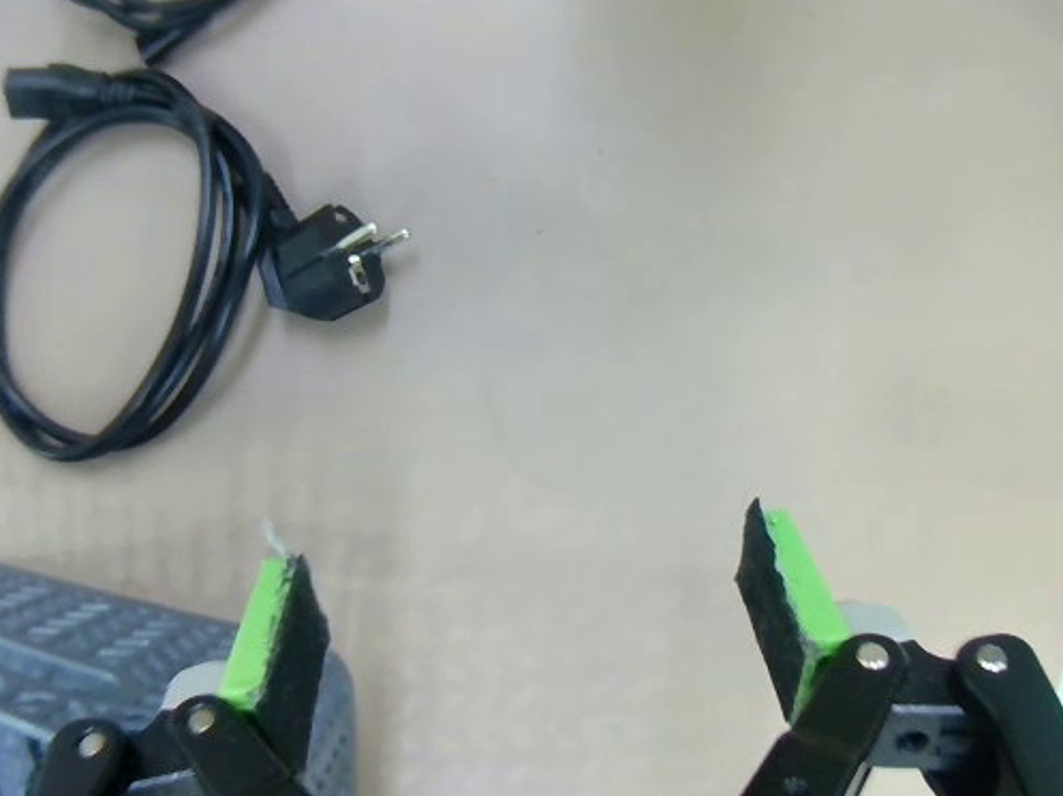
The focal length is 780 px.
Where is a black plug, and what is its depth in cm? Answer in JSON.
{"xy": [319, 268], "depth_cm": 25.3}
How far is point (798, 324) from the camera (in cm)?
27.5
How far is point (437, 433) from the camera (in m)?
0.282
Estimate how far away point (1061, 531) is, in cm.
27.3
